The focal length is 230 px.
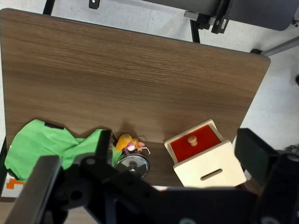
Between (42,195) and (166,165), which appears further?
(166,165)

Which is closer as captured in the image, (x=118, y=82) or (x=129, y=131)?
(x=118, y=82)

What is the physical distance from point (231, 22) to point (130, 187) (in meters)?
1.29

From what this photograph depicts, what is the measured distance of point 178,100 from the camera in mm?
595

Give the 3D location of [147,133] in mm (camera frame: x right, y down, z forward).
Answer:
(-8, 59, 630)

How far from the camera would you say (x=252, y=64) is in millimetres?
577

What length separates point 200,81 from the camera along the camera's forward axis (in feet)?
1.90

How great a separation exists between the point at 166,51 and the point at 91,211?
0.47 m

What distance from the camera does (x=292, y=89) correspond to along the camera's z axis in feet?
4.74

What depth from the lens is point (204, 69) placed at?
56.6 centimetres

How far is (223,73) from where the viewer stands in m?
0.58

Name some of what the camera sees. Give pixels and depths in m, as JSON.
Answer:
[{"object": "brown wood-grain table", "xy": [136, 78], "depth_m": 0.556}, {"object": "orange drawer", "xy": [201, 145], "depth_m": 0.590}, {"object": "small orange toy", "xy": [123, 142], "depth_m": 0.620}, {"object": "crumpled bright green cloth", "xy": [40, 143], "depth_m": 0.623}, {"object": "metal pot", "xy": [139, 165], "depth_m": 0.668}, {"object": "pale wooden box", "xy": [211, 171], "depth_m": 0.585}]

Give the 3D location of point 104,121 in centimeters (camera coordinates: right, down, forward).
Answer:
(-11.9, 2.3, 59.7)

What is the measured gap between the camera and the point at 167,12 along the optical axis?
1.14 meters

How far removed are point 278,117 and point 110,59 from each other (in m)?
1.38

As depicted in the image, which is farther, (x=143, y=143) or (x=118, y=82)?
(x=143, y=143)

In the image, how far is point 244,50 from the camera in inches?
50.63

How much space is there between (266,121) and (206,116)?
42.95 inches
